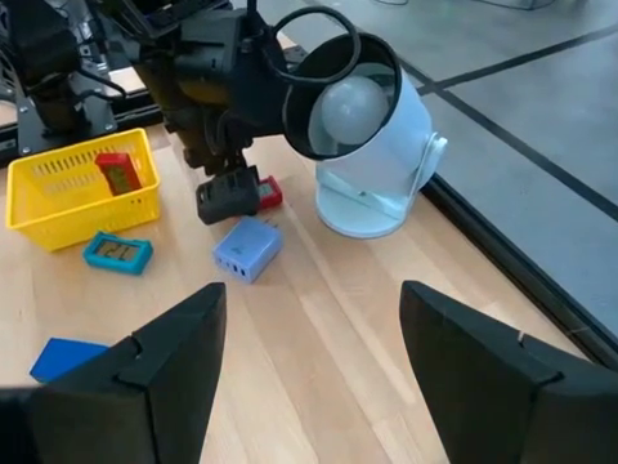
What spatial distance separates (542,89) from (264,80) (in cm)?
238.9

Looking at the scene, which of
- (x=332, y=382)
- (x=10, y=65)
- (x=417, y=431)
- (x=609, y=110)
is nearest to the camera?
(x=417, y=431)

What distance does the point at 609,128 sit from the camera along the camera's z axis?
2.025 meters

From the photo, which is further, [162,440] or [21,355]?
[21,355]

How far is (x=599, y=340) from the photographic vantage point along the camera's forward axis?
0.359 metres

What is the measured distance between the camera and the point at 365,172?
1.211 feet

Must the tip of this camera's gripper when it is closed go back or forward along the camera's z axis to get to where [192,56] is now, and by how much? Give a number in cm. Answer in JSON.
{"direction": "forward", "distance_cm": 19.4}

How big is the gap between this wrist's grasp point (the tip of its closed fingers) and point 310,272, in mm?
310

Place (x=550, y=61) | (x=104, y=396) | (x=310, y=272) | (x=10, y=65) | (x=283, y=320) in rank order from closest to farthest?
(x=104, y=396)
(x=283, y=320)
(x=310, y=272)
(x=10, y=65)
(x=550, y=61)

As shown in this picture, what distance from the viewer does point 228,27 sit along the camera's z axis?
288 mm

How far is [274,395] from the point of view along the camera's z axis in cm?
33.9

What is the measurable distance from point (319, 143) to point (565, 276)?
1406 millimetres

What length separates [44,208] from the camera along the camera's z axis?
1.523 ft

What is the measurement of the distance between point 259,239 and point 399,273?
142 mm

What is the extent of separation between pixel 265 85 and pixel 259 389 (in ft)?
0.795

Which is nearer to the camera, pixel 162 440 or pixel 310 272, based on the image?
pixel 162 440

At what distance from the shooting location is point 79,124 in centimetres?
53.4

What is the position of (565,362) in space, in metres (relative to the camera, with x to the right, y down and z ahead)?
(0.039, 0.020, 0.067)

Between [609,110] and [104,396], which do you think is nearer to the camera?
[104,396]

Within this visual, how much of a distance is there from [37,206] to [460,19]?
3.034 m

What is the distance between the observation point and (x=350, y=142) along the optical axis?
14.50 inches

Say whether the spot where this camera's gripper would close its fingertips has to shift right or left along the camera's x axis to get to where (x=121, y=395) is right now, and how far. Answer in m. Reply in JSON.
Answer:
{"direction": "left", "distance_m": 0.027}

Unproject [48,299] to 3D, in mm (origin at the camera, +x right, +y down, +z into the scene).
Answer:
(-257, 66, 392)

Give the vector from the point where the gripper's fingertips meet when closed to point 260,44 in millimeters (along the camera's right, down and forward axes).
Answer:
(-37, -152, 185)

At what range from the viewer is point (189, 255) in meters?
0.431

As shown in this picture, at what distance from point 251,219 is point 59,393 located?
0.390 meters

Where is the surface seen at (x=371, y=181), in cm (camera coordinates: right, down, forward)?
(5.6, -4.7, 38.9)
